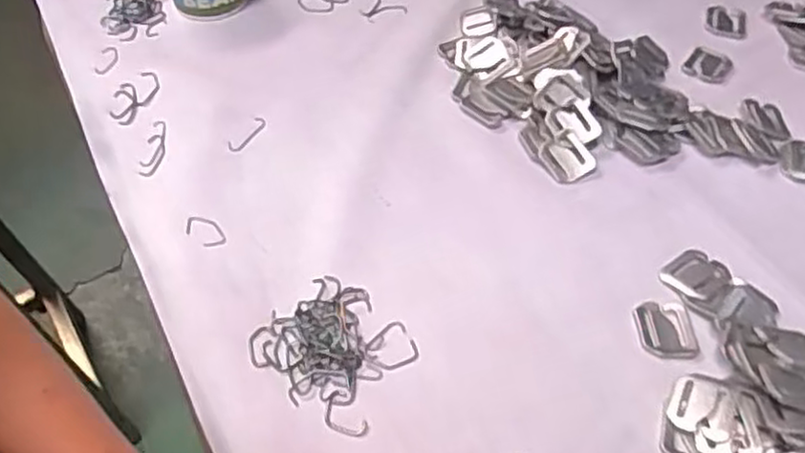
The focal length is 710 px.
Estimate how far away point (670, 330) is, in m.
0.47
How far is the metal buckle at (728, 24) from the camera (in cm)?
66.7
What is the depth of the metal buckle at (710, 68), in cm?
63.3
